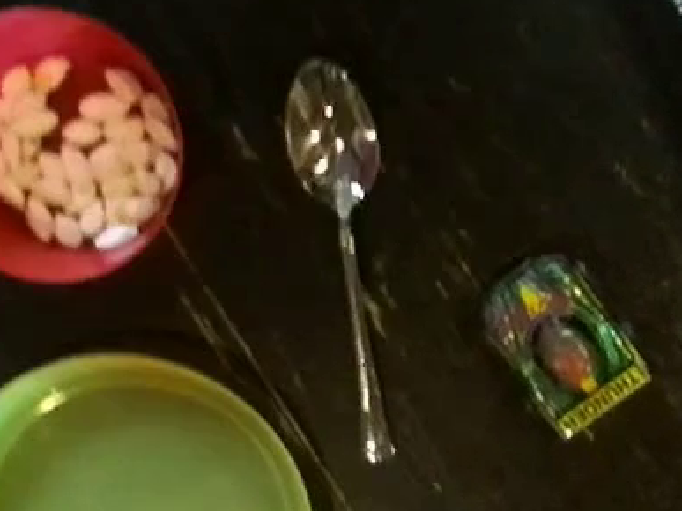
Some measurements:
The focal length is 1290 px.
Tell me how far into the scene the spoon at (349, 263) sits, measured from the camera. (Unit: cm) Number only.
64.6
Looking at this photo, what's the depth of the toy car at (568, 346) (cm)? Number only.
58.3
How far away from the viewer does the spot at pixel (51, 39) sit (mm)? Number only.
663
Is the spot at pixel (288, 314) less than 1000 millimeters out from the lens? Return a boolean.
True
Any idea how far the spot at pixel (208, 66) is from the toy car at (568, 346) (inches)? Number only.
8.7
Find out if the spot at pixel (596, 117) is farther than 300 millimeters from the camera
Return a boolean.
True
